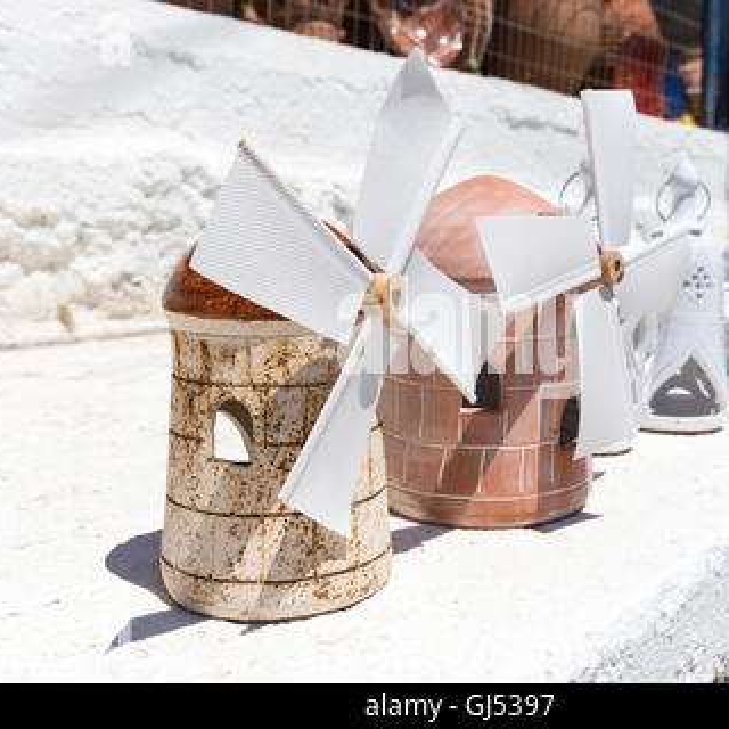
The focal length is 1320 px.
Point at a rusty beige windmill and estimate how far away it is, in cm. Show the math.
Pixel: (345, 308)
Opposite edges: (295, 613), (413, 53)
Span in the image = √((413 − 295)² + (613 − 53)²) = 572 px
Real span ≈ 27.9 cm
Distance = focal length × real span / span in the image = 1320 × 27.9 / 572 = 64.4 cm
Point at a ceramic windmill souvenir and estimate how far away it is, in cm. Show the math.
Pixel: (295, 377)
Opposite edges: (235, 618), (418, 53)
Span in the image = √((418 − 235)² + (618 − 53)²) = 594 px
Real span ≈ 29.5 cm
Distance = focal length × real span / span in the image = 1320 × 29.5 / 594 = 65.6 cm
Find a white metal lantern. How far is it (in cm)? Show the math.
Pixel: (691, 331)
Opposite edges: (686, 431), (693, 165)
Span in the image = √((693 − 686)² + (431 − 165)²) = 266 px
Real span ≈ 19.7 cm
Distance = focal length × real span / span in the image = 1320 × 19.7 / 266 = 97.8 cm
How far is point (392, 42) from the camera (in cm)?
176.8
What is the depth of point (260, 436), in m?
0.658
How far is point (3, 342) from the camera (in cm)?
124.1
